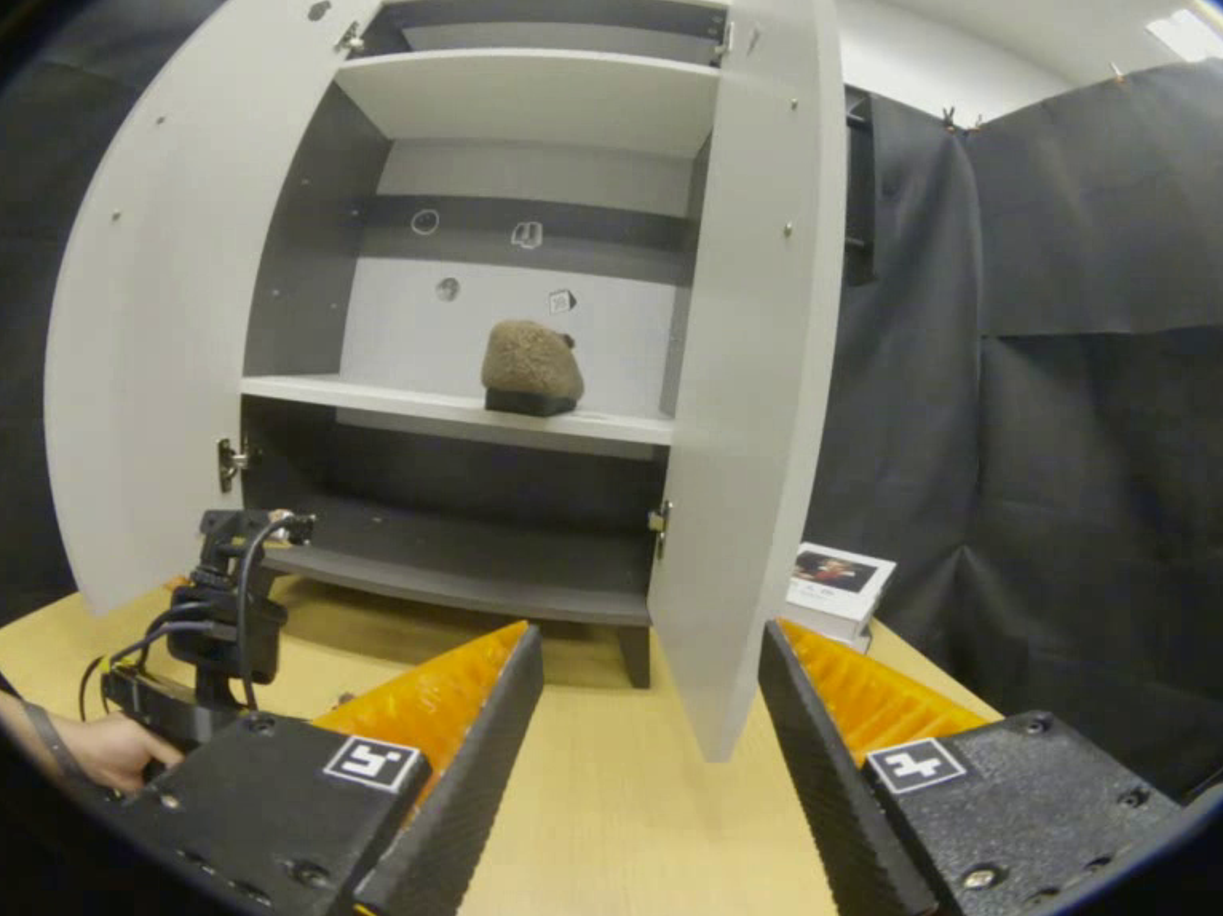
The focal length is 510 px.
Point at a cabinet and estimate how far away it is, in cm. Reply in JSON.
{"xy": [518, 98], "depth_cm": 50.5}
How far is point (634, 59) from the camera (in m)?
0.422
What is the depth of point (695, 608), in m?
0.312
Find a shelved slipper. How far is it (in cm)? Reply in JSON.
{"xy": [532, 369], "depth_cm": 40.0}
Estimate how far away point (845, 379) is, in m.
1.036
